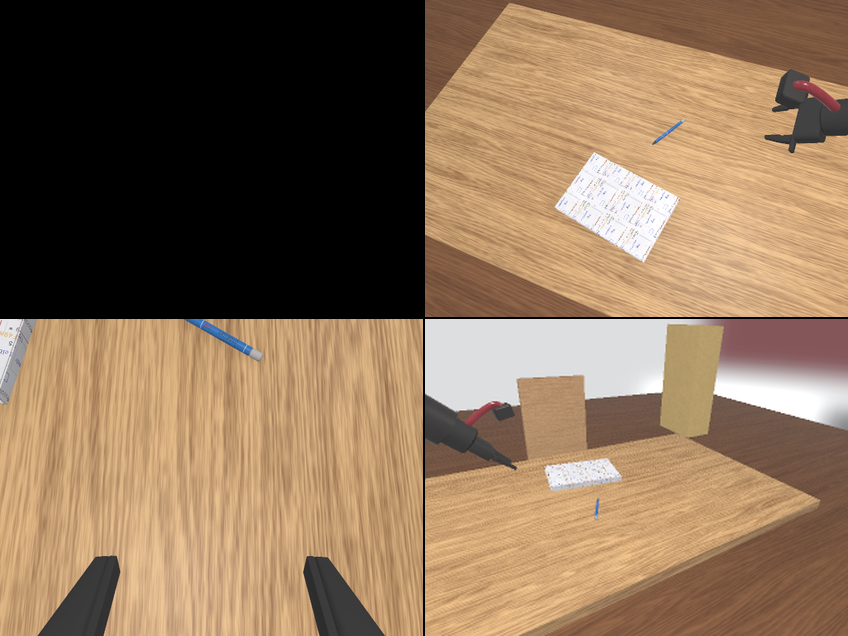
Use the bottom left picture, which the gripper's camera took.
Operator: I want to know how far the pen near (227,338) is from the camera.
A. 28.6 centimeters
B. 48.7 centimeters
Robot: A.
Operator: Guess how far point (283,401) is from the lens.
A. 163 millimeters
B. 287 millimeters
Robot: B.
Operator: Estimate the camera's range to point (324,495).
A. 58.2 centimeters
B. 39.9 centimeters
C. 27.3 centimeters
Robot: C.
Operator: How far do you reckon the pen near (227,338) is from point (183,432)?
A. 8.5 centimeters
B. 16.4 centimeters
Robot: A.
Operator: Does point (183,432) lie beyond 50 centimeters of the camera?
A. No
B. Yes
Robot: A.
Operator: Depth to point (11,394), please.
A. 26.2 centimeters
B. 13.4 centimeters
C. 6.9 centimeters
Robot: A.
